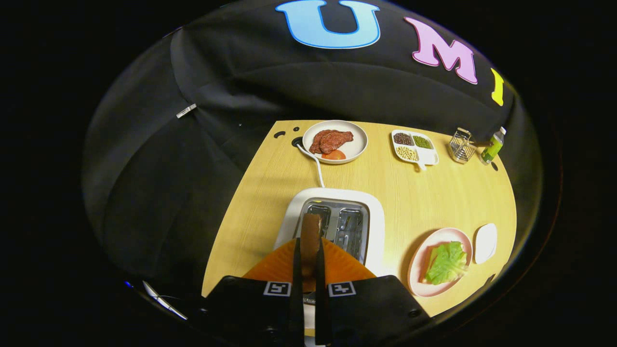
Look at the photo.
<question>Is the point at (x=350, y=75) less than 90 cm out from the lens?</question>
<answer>Yes.</answer>
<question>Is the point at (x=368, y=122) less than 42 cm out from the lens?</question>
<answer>No.</answer>
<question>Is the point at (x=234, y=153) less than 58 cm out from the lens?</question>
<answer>No.</answer>
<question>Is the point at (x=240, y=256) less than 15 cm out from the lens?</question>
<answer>No.</answer>
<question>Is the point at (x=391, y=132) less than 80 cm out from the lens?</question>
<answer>Yes.</answer>
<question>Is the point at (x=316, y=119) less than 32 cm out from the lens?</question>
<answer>No.</answer>
